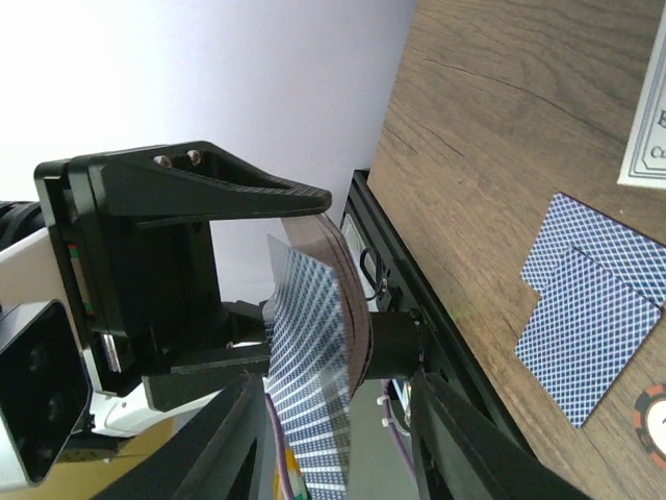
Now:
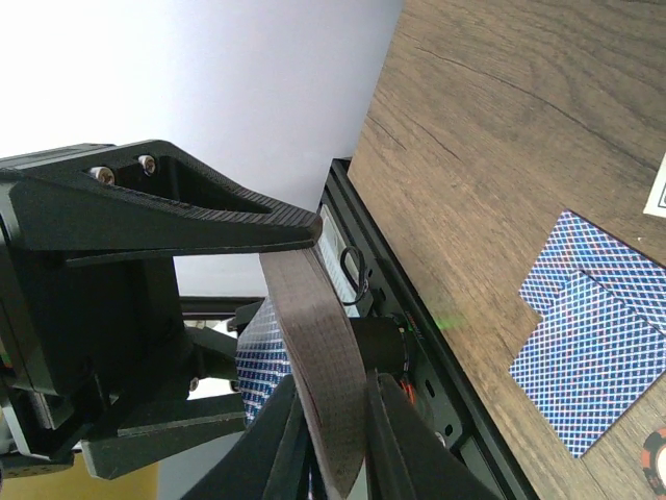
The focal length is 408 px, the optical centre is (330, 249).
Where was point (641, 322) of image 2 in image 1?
[627, 289]
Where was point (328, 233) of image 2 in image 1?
[351, 240]
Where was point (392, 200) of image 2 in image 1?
[407, 202]
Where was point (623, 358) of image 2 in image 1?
[613, 326]
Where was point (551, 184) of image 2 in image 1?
[543, 170]
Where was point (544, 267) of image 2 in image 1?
[541, 248]
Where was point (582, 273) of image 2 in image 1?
[573, 249]
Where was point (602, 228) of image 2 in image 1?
[588, 205]
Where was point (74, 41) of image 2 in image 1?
[120, 74]
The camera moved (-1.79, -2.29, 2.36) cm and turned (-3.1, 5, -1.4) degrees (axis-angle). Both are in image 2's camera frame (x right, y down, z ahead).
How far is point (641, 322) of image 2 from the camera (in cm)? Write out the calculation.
In image 1: (627, 289)
Lens distortion: small
Corrected for the turn = (627, 289) rotated by (3.1, -5, 1.4) degrees = (574, 272)
Parallax in x = 574 - 641 = -67 px
Pixels from centre = 574 - 330 = 244 px
Depth = (focal length * move right - pixels from centre * move ahead) / parallax = (408 * (-1.79) - 244 * 2.36) / (-67) = (-730.32 - 575.84) / (-67) = -1306.16 / (-67) = 19.5 cm
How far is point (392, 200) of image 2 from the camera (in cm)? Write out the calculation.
In image 1: (407, 202)
Lens distortion: small
Corrected for the turn = (407, 202) rotated by (3.1, -5, 1.4) degrees = (372, 182)
Parallax in x = 372 - 392 = -20 px
Pixels from centre = 372 - 330 = 42 px
Depth = (focal length * move right - pixels from centre * move ahead) / parallax = (408 * (-1.79) - 42 * 2.36) / (-20) = (-730.32 - 99.12) / (-20) = -829.44 / (-20) = 41.5 cm
